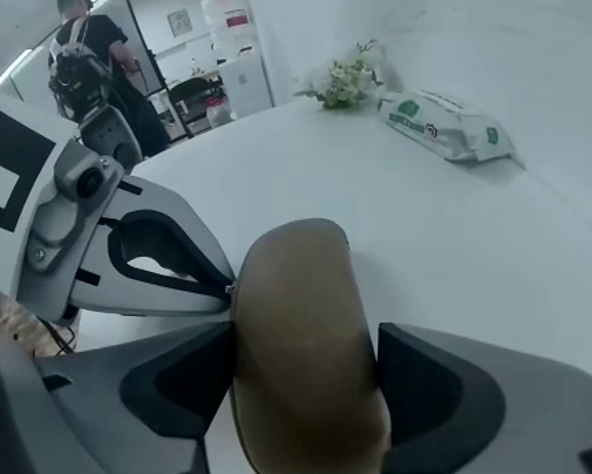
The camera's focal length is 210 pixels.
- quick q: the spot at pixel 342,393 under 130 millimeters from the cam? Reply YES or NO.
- YES
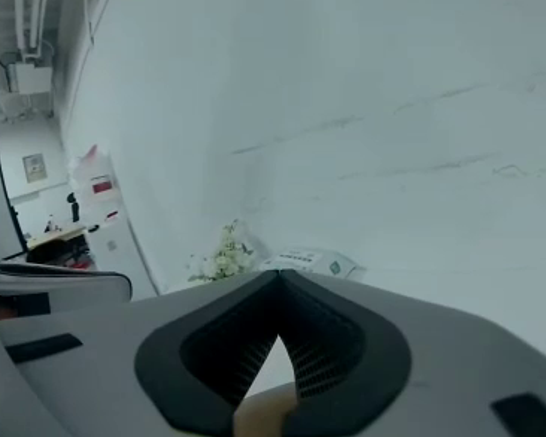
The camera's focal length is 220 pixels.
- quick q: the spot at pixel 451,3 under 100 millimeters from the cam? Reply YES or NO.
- NO
